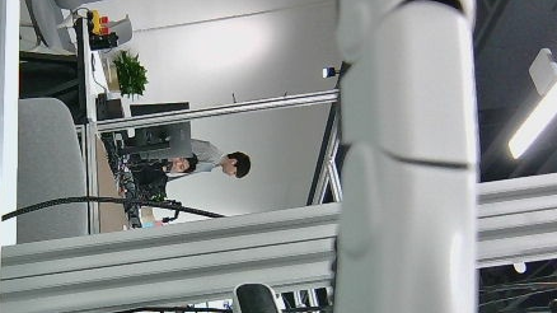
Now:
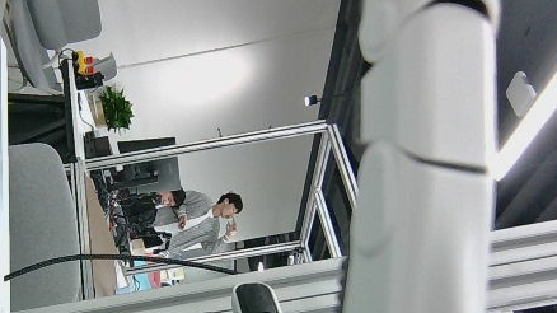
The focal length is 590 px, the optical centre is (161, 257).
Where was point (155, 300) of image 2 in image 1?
[159, 238]
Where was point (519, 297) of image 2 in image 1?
[532, 246]
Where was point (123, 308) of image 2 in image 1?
[127, 244]
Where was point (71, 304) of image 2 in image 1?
[74, 239]
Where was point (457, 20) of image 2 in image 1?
moved
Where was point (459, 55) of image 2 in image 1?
moved
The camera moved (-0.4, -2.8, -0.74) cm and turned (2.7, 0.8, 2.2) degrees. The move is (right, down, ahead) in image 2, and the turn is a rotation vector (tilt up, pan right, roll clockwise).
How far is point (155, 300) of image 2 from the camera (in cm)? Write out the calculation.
In image 1: (159, 238)
Lens distortion: small
With the camera's turn undone = (159, 238) rotated by (-2.7, -0.8, -2.2) degrees = (151, 266)
Shift in y = 266 - 300 = -34 px
Pixels from centre = 266 - 257 = 9 px
Depth = (focal length × move down - pixels from centre × move ahead) / shift = (590 × (-2.8) - 9 × (-0.74)) / (-34) = (-1652 - (-6.66)) / (-34) = -1645.34 / (-34) = 48.4 cm
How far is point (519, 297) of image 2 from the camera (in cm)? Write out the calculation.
In image 1: (532, 246)
Lens distortion: small
With the camera's turn undone = (532, 246) rotated by (-2.7, -0.8, -2.2) degrees = (520, 260)
Shift in y = 260 - 297 = -37 px
Pixels from centre = 260 - 257 = 3 px
Depth = (focal length × move down - pixels from centre × move ahead) / shift = (590 × (-2.8) - 3 × (-0.74)) / (-37) = (-1652 - (-2.22)) / (-37) = -1649.78 / (-37) = 44.6 cm
